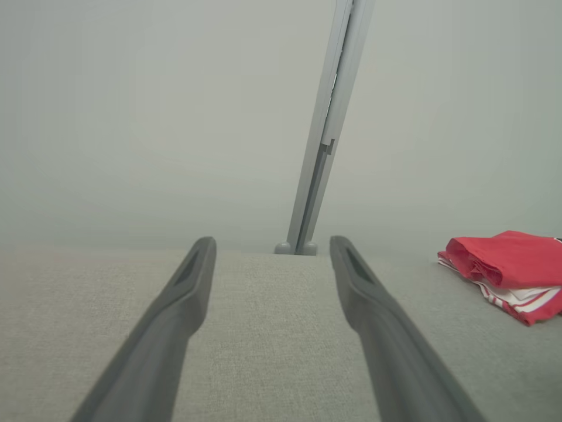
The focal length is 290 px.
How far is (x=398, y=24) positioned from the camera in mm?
586

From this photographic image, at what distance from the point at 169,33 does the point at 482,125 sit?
28.82 inches

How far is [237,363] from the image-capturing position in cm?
21.8

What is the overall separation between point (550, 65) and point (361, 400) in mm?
913

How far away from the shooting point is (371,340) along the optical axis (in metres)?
0.070

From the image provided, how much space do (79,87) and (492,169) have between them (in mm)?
962

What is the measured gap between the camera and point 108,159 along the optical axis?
54.8 centimetres

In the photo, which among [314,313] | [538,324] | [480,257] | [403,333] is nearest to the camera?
[403,333]

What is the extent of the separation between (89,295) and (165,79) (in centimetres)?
41.2

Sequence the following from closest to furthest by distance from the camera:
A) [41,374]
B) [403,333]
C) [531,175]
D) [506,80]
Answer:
1. [403,333]
2. [41,374]
3. [506,80]
4. [531,175]

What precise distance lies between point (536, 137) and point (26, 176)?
3.916 feet

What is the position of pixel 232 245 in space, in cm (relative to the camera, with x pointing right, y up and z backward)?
(-11.3, -8.2, -67.7)

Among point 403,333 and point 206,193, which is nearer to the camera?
point 403,333

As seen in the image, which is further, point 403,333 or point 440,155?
point 440,155

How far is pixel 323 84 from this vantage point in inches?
23.59

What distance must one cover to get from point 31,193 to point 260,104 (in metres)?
0.478

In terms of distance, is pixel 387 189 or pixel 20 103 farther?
pixel 387 189

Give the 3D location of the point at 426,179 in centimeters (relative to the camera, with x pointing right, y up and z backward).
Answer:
(37.4, 8.1, -73.4)

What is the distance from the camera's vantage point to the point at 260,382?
20.6 centimetres

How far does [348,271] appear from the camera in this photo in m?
0.085

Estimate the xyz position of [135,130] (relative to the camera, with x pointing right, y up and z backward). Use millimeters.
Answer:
(-274, 152, -542)

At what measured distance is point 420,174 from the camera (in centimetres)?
72.7

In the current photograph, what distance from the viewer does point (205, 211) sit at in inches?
24.88
